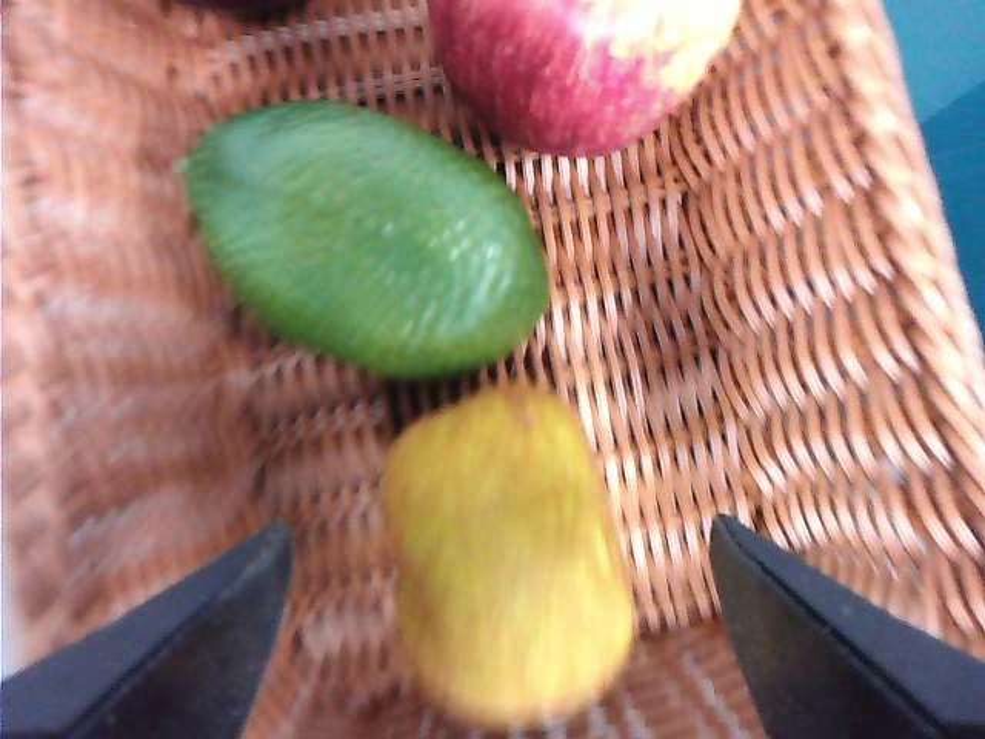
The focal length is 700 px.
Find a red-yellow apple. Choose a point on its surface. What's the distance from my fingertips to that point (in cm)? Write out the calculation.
Where the fingertips would meet: at (509, 538), depth ~ 12.3 cm
Red-yellow apple: at (577, 60), depth ~ 14.5 cm
Forward = object depth - fingertip depth = 14.5 - 12.3 = 2.2 cm
Right of the fingertips ~ 1.4 cm
Down from the fingertips ~ -9.4 cm
Total distance = sqrt(forward**2 + right**2 + down**2) = sqrt(2.2**2 + 1.4**2 + (-9.4)**2) = 9.8 cm
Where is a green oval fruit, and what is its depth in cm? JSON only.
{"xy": [370, 240], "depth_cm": 14.3}
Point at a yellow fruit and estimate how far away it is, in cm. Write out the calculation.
Position in the image: (508, 570)
Edges: (396, 574), (621, 540)
Size in the image = sqrt((621 - 396)**2 + (574 - 540)**2) = 228 px
True size ~ 5.0 cm
Depth = focal length * true size / size in the image = 700 * 5.0 / 228 = 15.4 cm
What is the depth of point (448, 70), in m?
0.166
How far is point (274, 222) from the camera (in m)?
0.145
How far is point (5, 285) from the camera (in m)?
0.135
